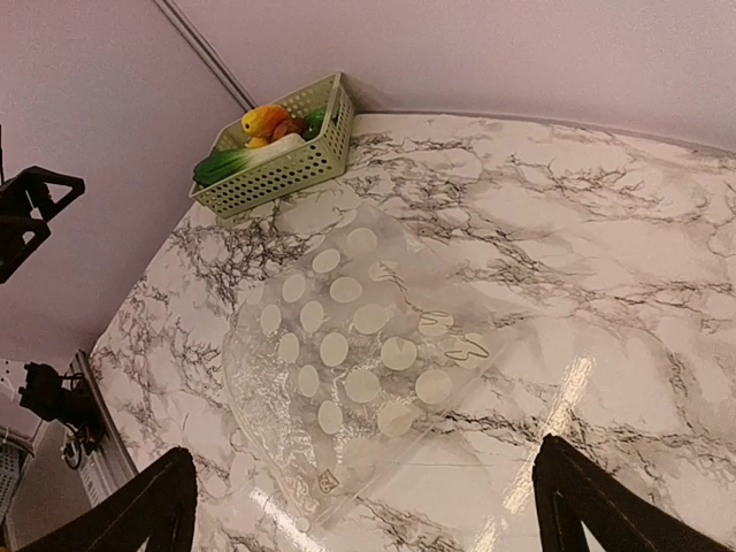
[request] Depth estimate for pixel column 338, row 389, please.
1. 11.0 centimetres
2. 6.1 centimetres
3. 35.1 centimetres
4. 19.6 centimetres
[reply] 3
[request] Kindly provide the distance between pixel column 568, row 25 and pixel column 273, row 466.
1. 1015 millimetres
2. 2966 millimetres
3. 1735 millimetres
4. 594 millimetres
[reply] 4
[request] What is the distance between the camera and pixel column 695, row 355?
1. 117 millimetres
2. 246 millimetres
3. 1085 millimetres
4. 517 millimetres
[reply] 2
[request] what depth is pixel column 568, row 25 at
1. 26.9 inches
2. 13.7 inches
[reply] 2
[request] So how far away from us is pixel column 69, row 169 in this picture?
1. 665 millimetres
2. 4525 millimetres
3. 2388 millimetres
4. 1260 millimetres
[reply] 1
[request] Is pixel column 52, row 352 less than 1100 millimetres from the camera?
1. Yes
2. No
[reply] 1
